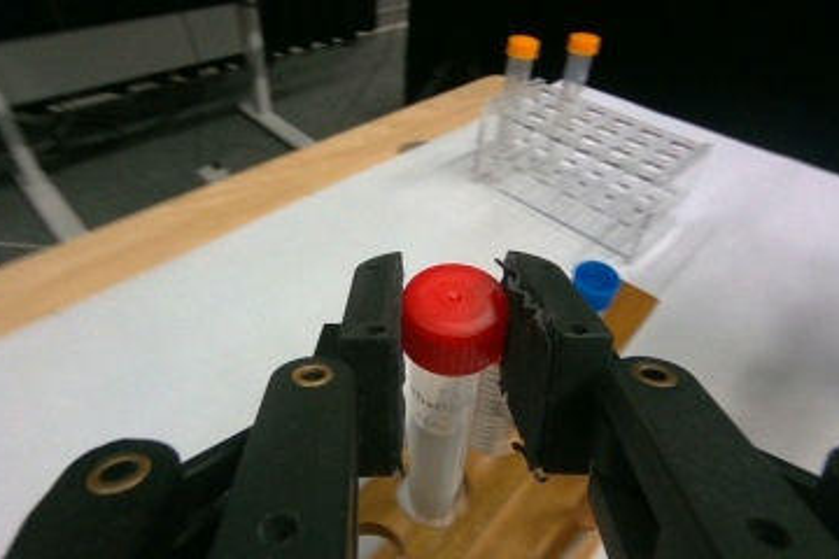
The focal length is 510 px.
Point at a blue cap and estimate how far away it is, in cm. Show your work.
Pixel: (595, 282)
Edges: (579, 264), (613, 298)
Size in the image = sqrt((613 - 579)**2 + (298 - 264)**2) = 48 px
Real size ~ 1.7 cm
Depth = focal length * real size / size in the image = 510 * 1.7 / 48 = 18.1 cm
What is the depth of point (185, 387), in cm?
27.8
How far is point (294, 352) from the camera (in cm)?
30.0
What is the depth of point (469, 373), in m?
0.09
